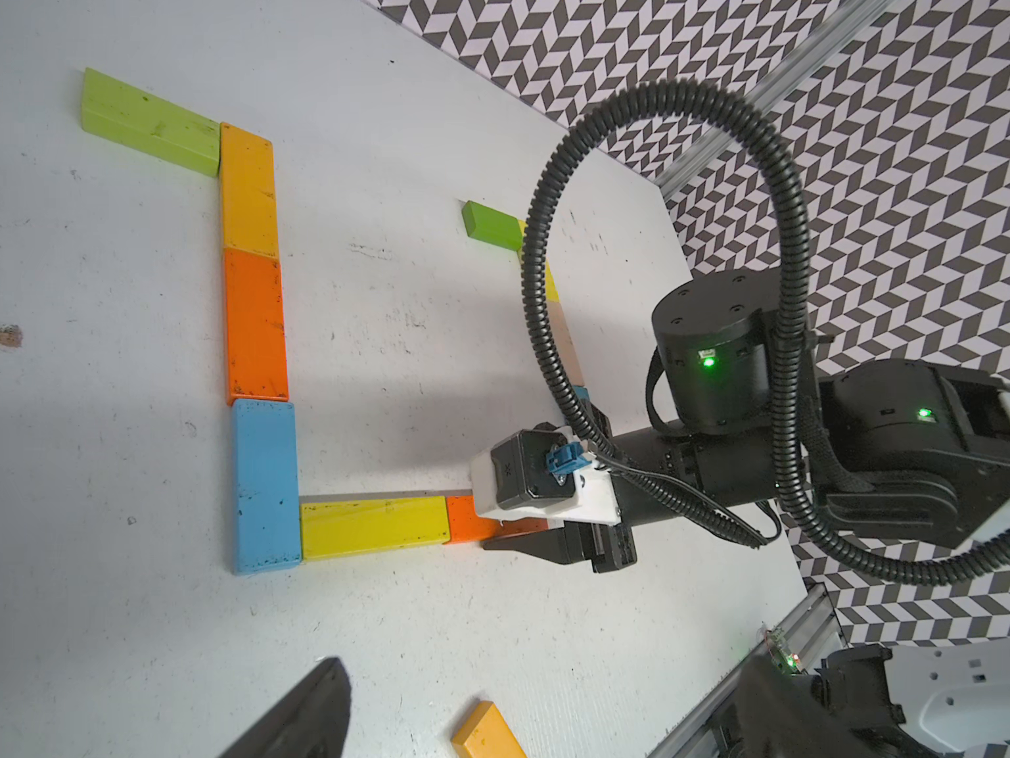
Q1. Tell me how wide the green block @ (x=125, y=116) is. (in centimetres) Tell me briefly.
A1. In reality, the green block @ (x=125, y=116) is 3.2 cm wide.

Q2. How long does the orange block @ (x=252, y=274) measure from end to end, in centimetres? Tell me briefly.
A2. The maximum extent of the orange block @ (x=252, y=274) is roughly 8.7 cm.

Q3. what depth is the orange block @ (x=252, y=274) at
(in centimetres) Tell me briefly.
A3. From the lens, the orange block @ (x=252, y=274) is about 26.5 cm away.

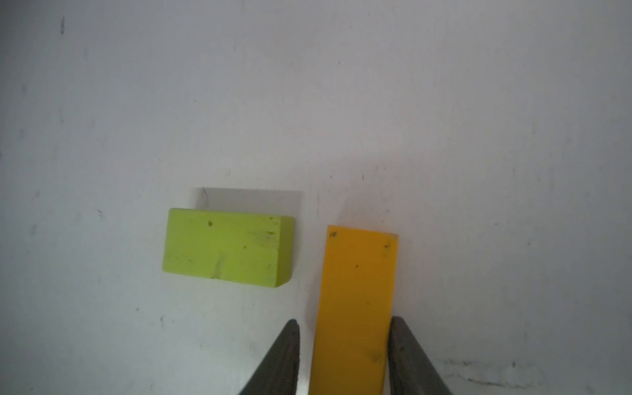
Q4. what depth is the yellow block @ (x=360, y=252) at
(in centimetres) Tell me briefly.
A4. From the lens, the yellow block @ (x=360, y=252) is about 8.6 cm away.

